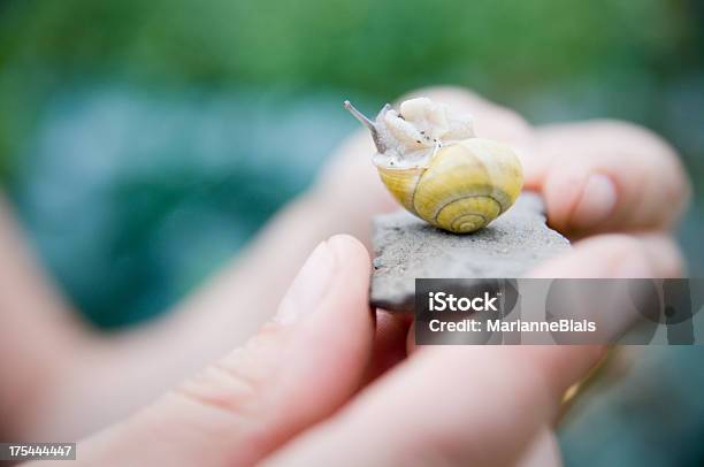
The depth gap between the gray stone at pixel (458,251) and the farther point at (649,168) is 65 millimeters.
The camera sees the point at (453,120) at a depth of 144 millimeters.
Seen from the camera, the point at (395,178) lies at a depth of 143 millimeters.
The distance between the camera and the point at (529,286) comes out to 124 millimeters.
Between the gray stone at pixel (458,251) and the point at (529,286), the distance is 14 millimeters.
